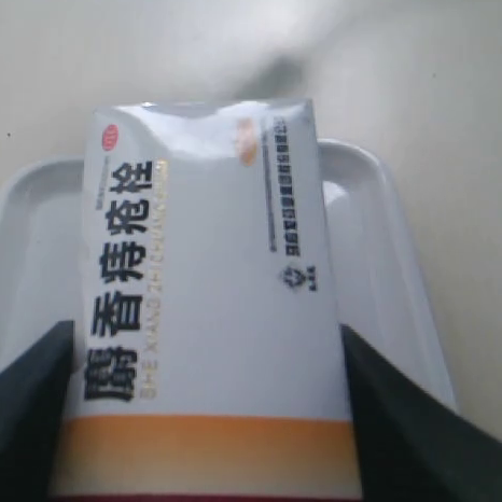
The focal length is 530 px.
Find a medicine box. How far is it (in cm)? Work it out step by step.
Pixel: (205, 318)
Endpoints: (83, 300), (334, 300)
Span in pixels = 334 − 83 = 251 px
True span ≈ 4.8 cm
Distance = focal length × true span / span in pixels = 530 × 4.8 / 251 = 10.1 cm
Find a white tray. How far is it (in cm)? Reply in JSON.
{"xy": [11, 255], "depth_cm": 25.7}
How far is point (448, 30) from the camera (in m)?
0.324
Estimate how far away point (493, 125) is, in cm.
27.6
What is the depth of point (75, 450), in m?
0.091
